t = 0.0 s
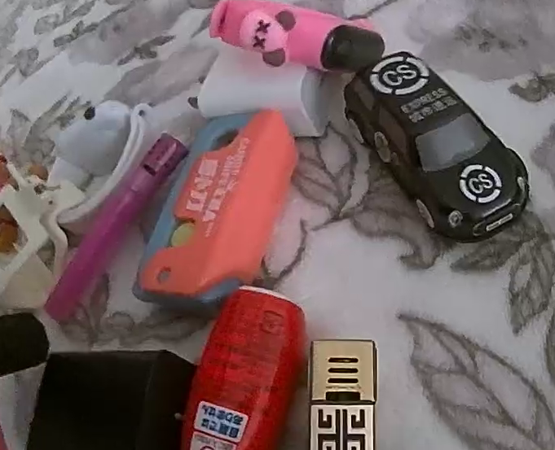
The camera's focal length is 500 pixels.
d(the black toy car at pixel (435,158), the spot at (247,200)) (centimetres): 6
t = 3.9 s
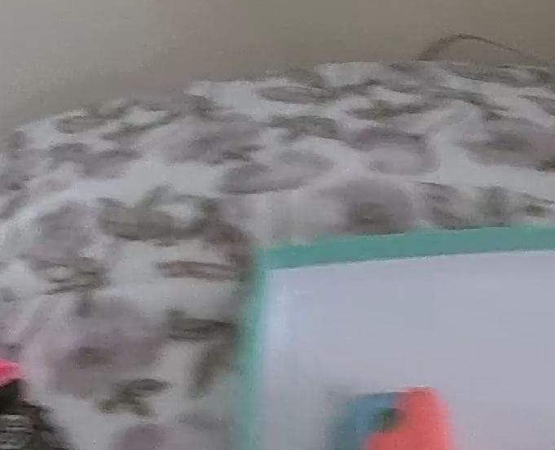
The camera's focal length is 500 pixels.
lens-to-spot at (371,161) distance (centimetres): 31
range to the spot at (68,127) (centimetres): 45
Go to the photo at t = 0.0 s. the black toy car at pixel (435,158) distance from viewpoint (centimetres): 14
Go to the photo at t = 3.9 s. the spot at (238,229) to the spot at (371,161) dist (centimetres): 9
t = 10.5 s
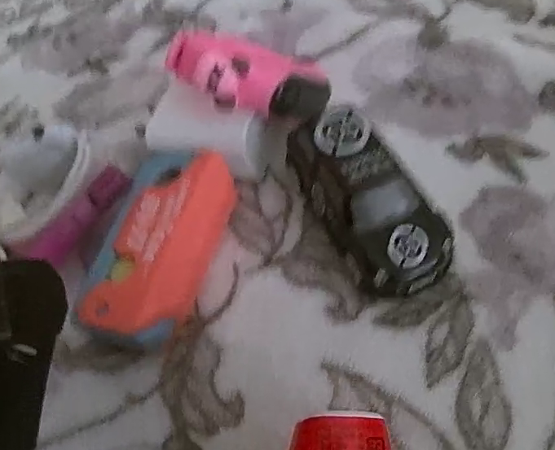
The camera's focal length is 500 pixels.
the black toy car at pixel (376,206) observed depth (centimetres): 15
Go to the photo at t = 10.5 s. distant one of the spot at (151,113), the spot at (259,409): spot at (151,113)
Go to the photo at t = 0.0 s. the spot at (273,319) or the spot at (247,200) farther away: spot at (247,200)
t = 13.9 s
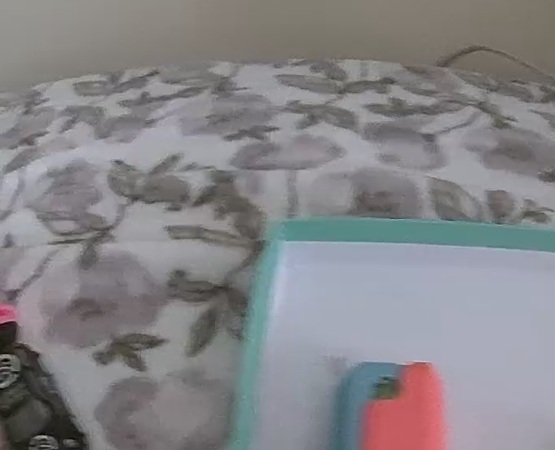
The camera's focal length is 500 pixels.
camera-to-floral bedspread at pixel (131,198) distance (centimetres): 31
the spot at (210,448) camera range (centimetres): 19
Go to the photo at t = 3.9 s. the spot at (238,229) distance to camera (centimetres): 29
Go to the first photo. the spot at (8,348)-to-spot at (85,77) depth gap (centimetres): 15
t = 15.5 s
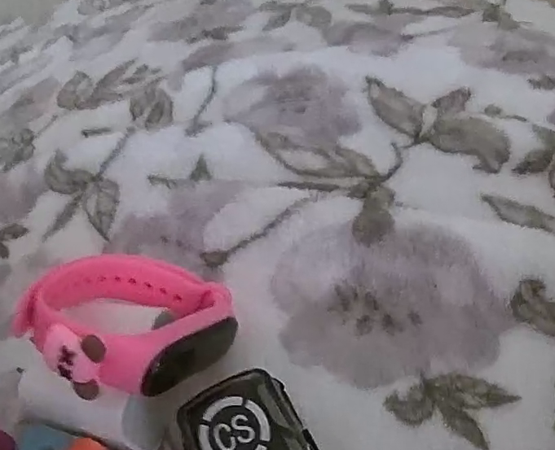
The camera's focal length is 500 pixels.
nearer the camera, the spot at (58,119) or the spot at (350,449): spot at (350,449)
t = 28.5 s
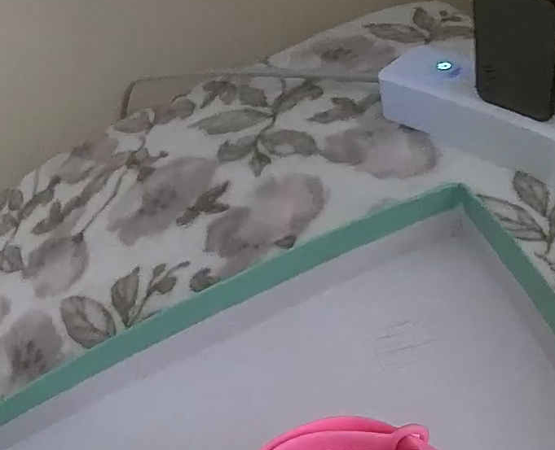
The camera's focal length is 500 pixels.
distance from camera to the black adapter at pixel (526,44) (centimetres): 19
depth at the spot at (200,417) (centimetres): 19
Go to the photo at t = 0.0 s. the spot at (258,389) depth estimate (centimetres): 12
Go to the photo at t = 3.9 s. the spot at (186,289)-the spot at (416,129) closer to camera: spot at (186,289)
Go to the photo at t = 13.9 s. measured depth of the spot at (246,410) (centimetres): 17
